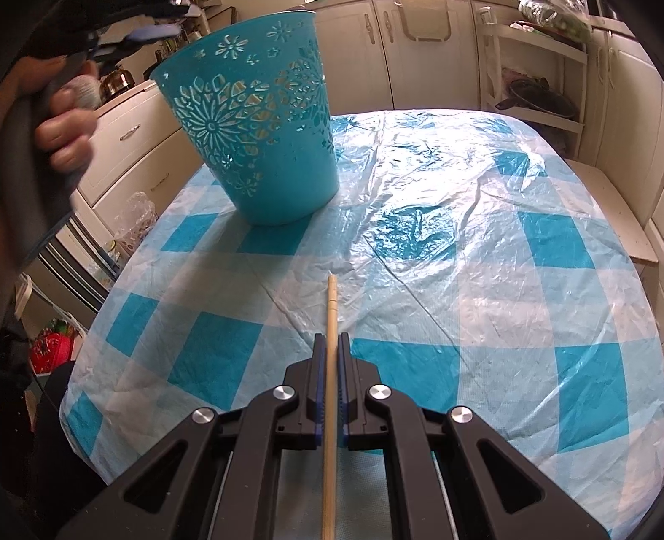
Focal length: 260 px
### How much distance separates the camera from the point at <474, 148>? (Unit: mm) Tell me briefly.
248 mm, roughly.

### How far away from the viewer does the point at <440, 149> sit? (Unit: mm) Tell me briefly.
256 mm from the camera.

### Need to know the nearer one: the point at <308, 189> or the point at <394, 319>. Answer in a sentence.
That's the point at <394, 319>.

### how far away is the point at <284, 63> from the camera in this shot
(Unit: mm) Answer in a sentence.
The point at <284, 63> sits about 124 mm away.

